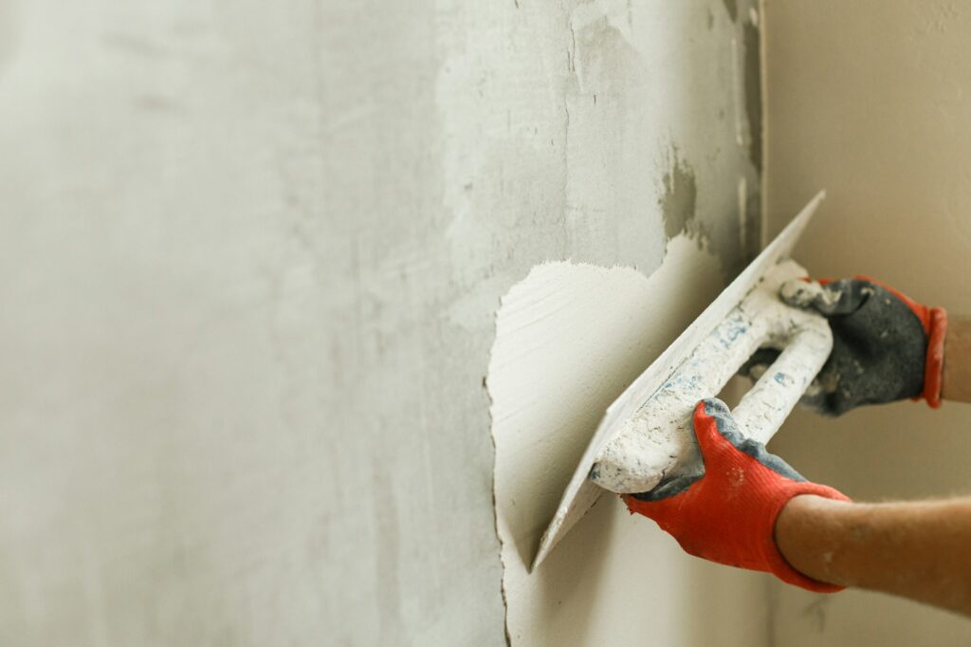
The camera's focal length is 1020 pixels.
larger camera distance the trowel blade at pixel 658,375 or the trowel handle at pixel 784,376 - the trowel handle
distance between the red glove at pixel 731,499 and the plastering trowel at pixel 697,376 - 10.3 cm
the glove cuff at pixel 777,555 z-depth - 58.6 cm
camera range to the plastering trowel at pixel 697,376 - 68.2 cm
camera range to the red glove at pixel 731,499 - 60.6 cm
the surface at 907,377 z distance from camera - 82.4 cm
